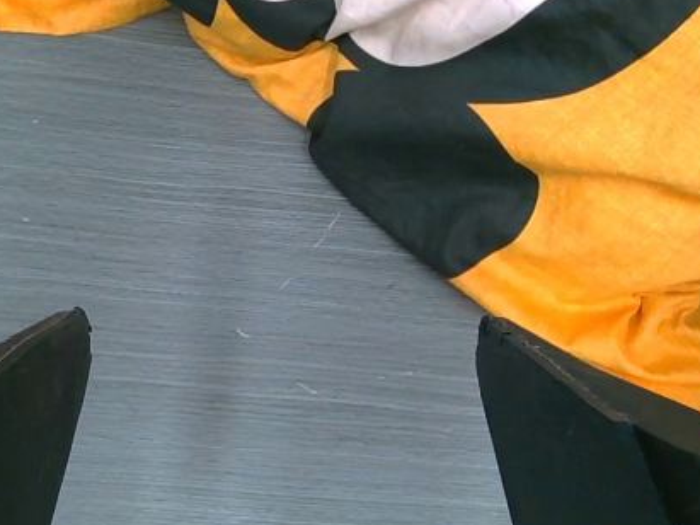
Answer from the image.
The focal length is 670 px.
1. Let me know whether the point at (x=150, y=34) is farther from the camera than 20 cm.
Yes.
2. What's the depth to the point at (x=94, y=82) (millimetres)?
406
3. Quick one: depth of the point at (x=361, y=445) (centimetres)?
37.3
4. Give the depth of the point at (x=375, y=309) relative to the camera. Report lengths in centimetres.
39.7
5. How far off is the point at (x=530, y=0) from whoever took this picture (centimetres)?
32.0
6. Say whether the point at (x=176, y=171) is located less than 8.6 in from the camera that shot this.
No.
